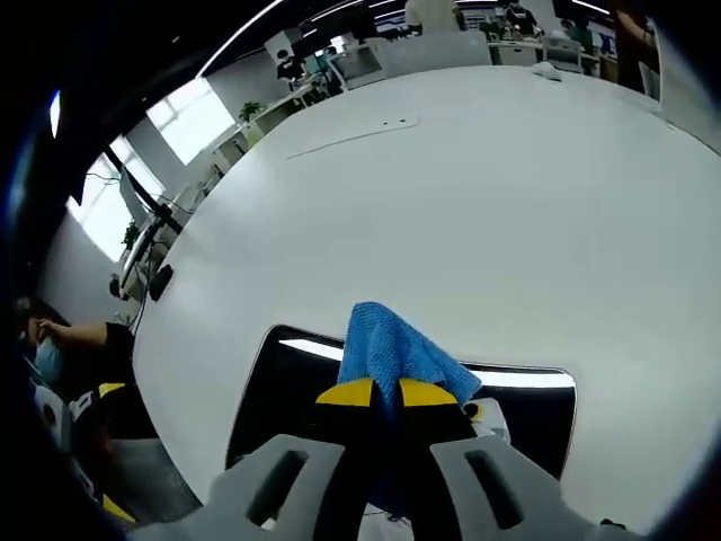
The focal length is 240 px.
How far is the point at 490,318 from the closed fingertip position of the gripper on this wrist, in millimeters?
67

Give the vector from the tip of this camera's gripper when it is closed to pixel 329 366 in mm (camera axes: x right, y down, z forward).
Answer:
(-41, 7, 20)

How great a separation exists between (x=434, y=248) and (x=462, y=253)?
22mm

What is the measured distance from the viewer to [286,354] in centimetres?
16.6

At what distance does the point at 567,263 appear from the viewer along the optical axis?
12.6cm

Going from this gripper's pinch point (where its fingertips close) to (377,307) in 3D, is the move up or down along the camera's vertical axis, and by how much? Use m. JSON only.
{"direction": "up", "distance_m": 0.038}

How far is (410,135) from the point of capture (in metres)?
0.304

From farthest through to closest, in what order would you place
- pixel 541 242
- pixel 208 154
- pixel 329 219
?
1. pixel 208 154
2. pixel 329 219
3. pixel 541 242

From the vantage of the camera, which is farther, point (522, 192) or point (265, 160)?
point (265, 160)

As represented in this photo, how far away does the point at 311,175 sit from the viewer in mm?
339

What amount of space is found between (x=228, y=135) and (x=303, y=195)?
5.287 meters

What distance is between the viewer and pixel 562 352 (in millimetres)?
100

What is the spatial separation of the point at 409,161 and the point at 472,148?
0.080m

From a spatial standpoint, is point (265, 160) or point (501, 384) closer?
point (501, 384)

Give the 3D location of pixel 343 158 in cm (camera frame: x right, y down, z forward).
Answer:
(-4.7, -17.9, 33.4)

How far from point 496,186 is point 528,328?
13.7cm

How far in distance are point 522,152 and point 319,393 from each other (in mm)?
306

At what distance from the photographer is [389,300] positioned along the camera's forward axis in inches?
6.49

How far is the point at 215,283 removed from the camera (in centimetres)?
27.6

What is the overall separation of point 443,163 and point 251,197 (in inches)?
13.90

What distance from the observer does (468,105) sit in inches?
12.79

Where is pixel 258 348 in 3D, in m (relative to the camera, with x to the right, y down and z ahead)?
(-0.099, 0.065, 0.181)

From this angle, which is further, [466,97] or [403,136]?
[466,97]

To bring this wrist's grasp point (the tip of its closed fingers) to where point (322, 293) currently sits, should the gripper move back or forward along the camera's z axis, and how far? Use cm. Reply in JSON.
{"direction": "forward", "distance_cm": 6.4}

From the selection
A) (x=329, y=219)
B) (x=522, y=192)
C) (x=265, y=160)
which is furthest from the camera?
(x=265, y=160)

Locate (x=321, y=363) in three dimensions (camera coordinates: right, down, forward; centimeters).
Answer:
(-3.5, 6.1, 15.2)

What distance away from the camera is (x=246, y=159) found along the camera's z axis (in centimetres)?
68.6
